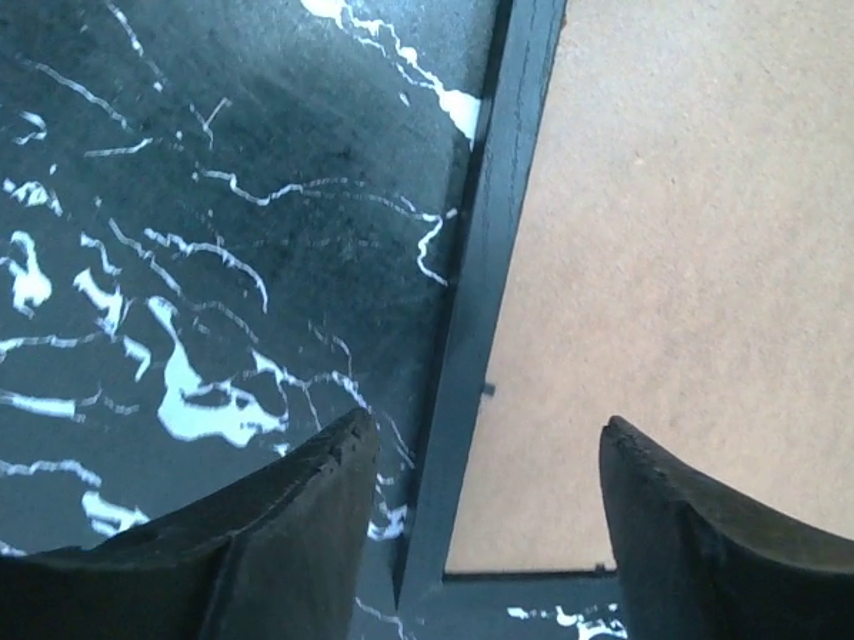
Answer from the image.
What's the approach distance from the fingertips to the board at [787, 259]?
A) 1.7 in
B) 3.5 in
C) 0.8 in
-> B
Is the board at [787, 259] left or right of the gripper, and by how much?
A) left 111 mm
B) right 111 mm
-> B
